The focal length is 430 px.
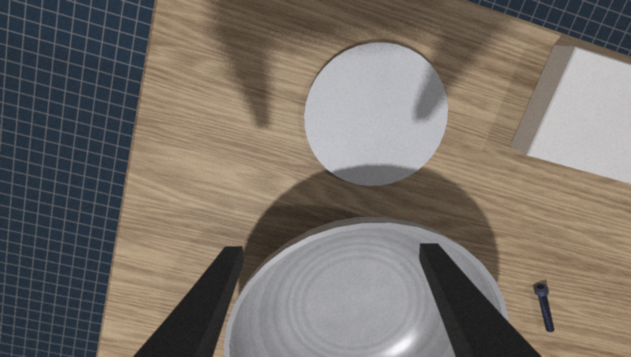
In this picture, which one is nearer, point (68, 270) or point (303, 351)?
point (303, 351)

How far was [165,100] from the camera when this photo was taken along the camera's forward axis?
0.814ft

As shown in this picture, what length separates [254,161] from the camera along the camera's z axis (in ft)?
0.862

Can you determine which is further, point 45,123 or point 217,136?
point 45,123

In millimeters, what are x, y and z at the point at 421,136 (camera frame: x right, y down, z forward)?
(64, -25, 258)

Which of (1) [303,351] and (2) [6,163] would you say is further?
(2) [6,163]

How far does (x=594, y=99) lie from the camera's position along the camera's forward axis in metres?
0.238

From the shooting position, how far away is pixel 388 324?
303 mm

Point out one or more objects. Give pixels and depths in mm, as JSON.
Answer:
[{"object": "bowl", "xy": [350, 294], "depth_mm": 293}, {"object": "box", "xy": [580, 114], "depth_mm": 240}, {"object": "coaster", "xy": [376, 114], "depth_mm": 253}, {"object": "bolt", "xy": [545, 306], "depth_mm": 300}]

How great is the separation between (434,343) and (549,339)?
94 mm

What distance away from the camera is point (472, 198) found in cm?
27.8

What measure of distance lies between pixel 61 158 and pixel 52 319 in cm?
45.5

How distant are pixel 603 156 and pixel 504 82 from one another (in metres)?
0.072

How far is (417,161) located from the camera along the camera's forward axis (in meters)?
0.264

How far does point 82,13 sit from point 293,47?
0.847 m

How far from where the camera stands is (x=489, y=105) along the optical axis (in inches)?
10.17

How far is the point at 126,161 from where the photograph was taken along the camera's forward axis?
99.8 centimetres

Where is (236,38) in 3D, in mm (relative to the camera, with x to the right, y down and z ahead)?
(-44, -78, 239)
